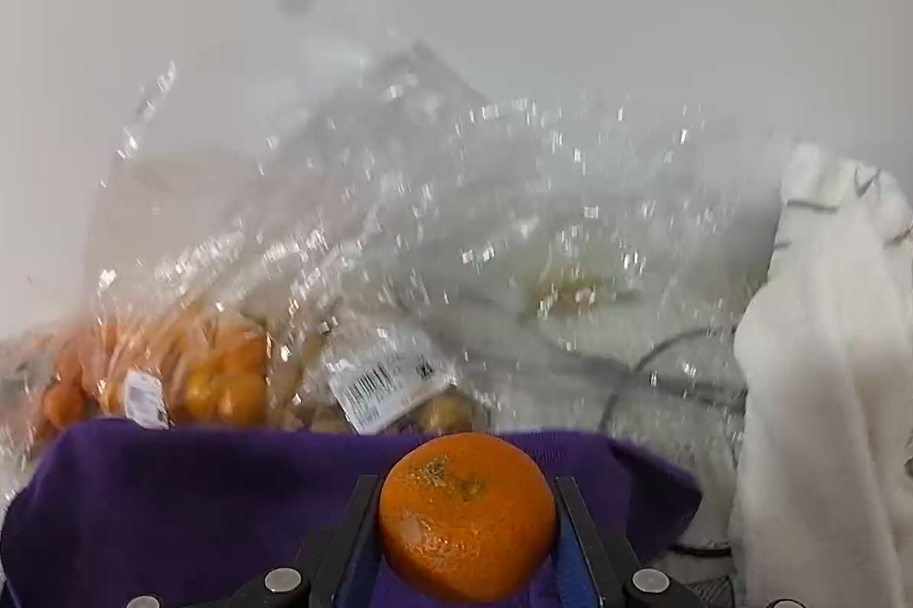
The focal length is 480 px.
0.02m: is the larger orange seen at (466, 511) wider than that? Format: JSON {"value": true}
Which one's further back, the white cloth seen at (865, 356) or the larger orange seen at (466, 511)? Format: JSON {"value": "white cloth"}
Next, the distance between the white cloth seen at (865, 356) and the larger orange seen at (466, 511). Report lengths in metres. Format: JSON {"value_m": 0.146}
